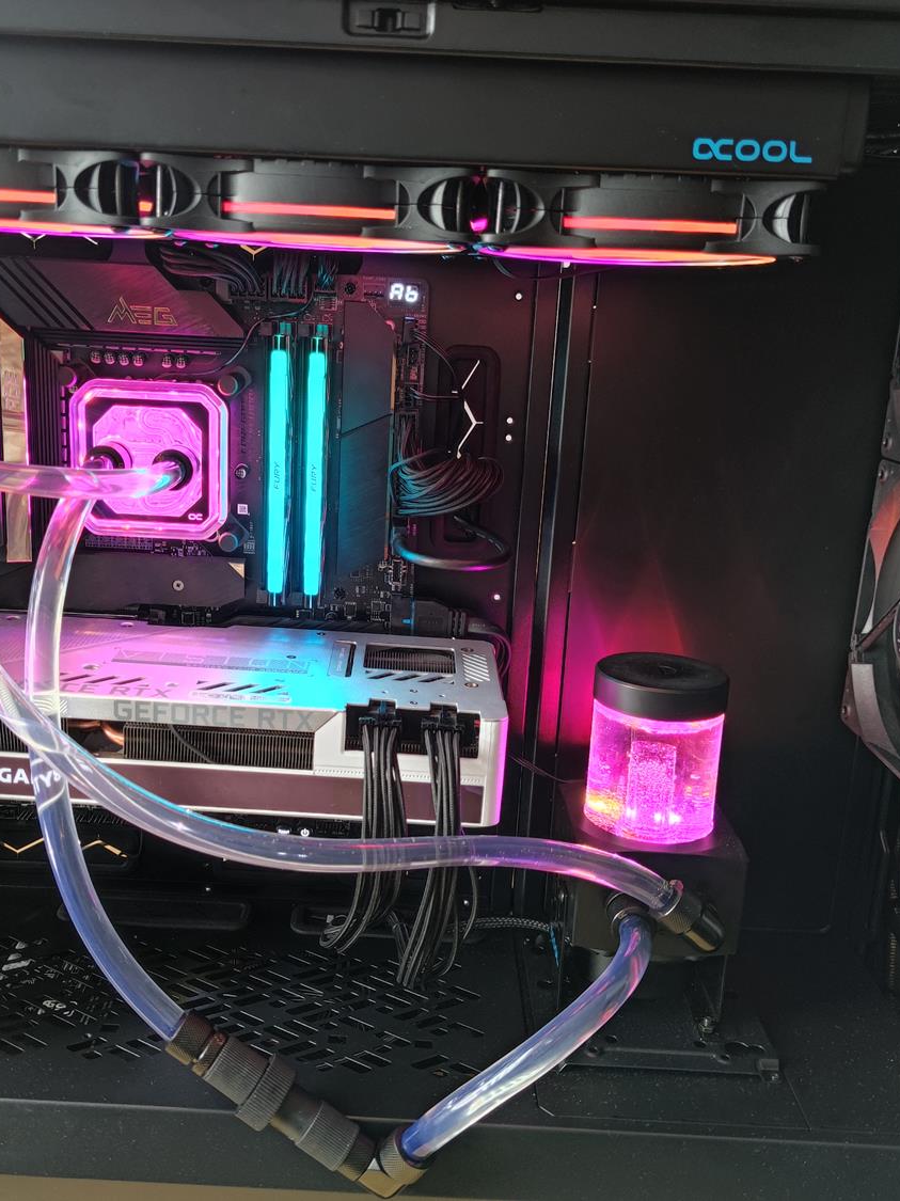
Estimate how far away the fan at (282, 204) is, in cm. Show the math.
Edges: (140, 226), (462, 245)
Physical span ≈ 13.1 cm
Span in pixels = √((462 - 140)² + (245 - 226)²) = 323 px
Focal length ≈ 1110 px
Depth = focal length × physical span / span in pixels = 1110 × 13.1 / 323 = 45.0 cm
